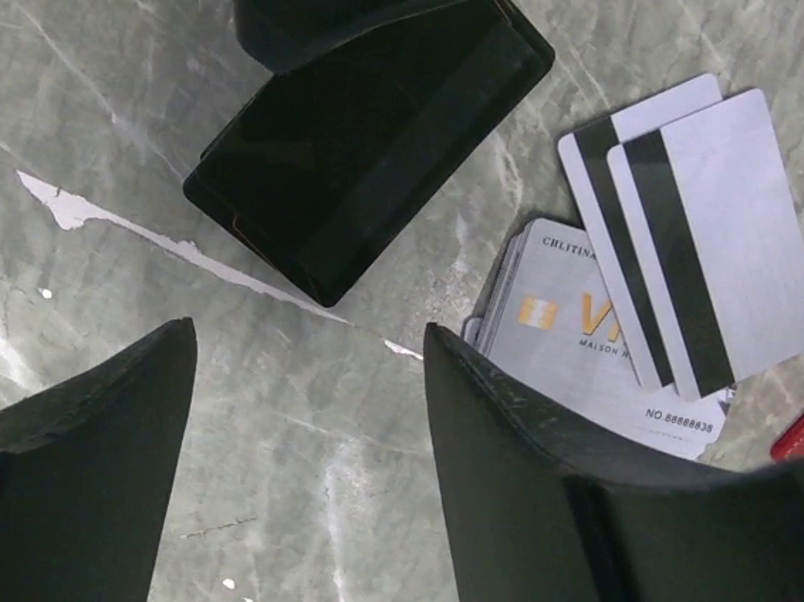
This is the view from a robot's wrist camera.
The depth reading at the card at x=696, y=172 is 7.2 in.
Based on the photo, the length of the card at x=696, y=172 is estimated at 3.4 in.
